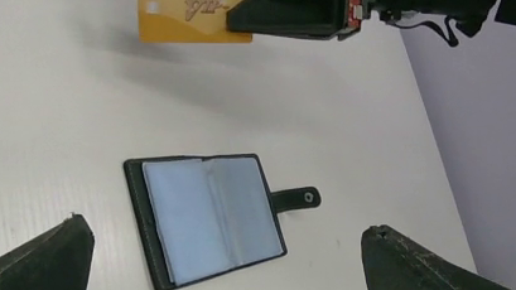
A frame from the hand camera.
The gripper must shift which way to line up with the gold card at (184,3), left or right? left
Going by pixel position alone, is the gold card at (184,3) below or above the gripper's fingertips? above
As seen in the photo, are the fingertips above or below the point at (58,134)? below
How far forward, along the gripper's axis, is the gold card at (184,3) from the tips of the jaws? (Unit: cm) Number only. 25.0
